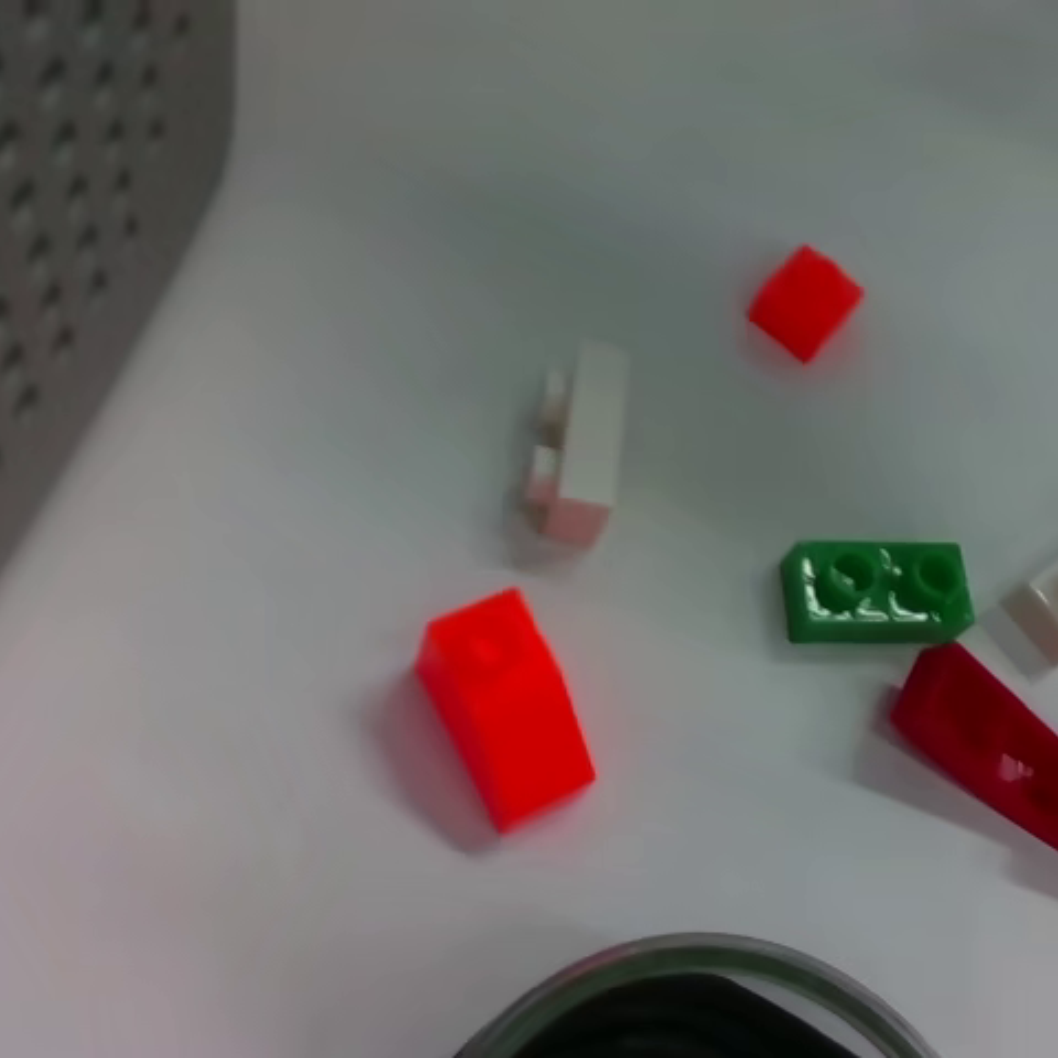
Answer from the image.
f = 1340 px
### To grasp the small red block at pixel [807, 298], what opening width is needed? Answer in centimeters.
1.6 centimetres

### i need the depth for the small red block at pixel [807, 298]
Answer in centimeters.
25.8 centimetres

